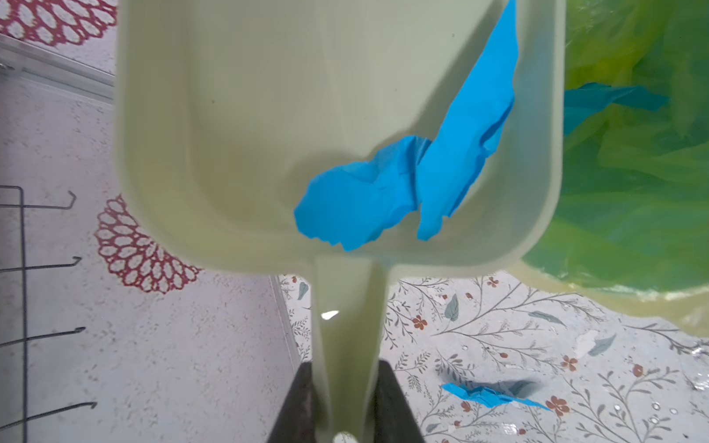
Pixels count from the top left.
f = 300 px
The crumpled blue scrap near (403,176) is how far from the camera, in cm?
10.7 centimeters
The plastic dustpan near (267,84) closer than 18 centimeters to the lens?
Yes
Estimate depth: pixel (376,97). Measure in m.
0.105 meters
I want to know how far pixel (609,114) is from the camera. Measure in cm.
28.3 centimeters
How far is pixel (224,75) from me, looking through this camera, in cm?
9.7 centimeters
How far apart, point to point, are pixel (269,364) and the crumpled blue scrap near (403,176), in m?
0.547 meters
